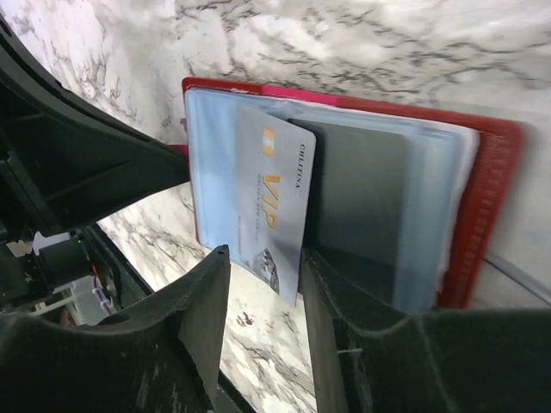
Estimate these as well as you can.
[request] i need the depth for the silver VIP credit card at [271, 202]
Options: 15.3 centimeters | 30.1 centimeters | 7.7 centimeters
[reply] 15.3 centimeters
[request] Which is closer to the camera if you compare pixel [524, 165] and pixel [139, 145]?
Options: pixel [139, 145] | pixel [524, 165]
[reply] pixel [524, 165]
[request] Measure the straight-line distance from the dark card at [362, 198] to the silver VIP credit card at [271, 202].
Options: 9.8 centimeters | 2.2 centimeters | 4.7 centimeters
[reply] 4.7 centimeters
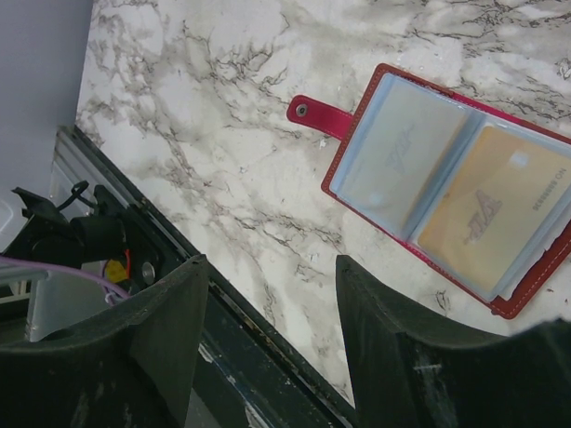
[request] i need the depth for the card holder at [454, 188]
Options: 22.7 centimeters | 11.7 centimeters | 44.2 centimeters
[reply] 22.7 centimeters
[request] Which is closer to the camera if you compare pixel [453, 272] and pixel [326, 243]?
Options: pixel [453, 272] | pixel [326, 243]
[reply] pixel [453, 272]
[request] Measure the straight-line distance from the card holder at [454, 188] to pixel [380, 140].
Options: 3.6 centimeters | 5.9 centimeters | 9.5 centimeters | 2.3 centimeters
[reply] 5.9 centimeters
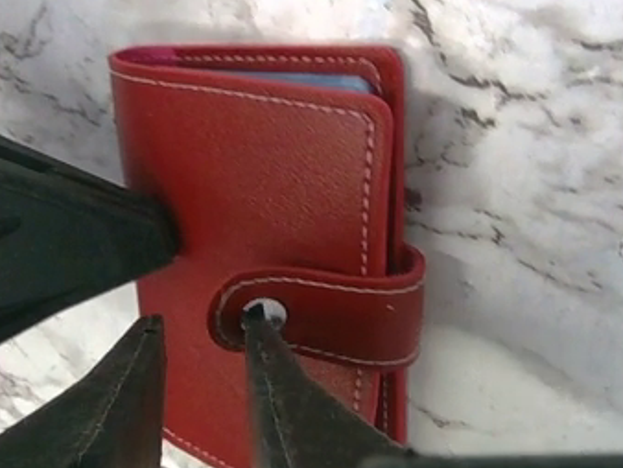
[request] i need the depth for pixel [83, 384]
Options: 10.3 centimeters | 16.7 centimeters | 6.3 centimeters
[reply] 10.3 centimeters
[request] Measure the straight-line distance from the card holder at [266, 188] to pixel [587, 34].
Options: 3.2 centimeters | 6.5 centimeters | 26.2 centimeters | 13.1 centimeters
[reply] 6.5 centimeters
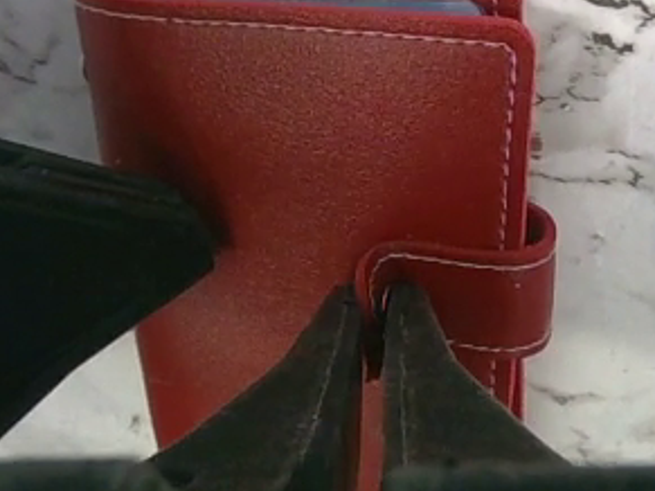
[request] i need the depth for pixel [304, 59]
Options: 19.5 centimeters | 13.4 centimeters
[reply] 13.4 centimeters
[request] Measure the straight-line distance from pixel [341, 167] to the strap at [467, 289].
Options: 5.7 centimeters | 11.3 centimeters | 2.8 centimeters | 1.4 centimeters
[reply] 2.8 centimeters
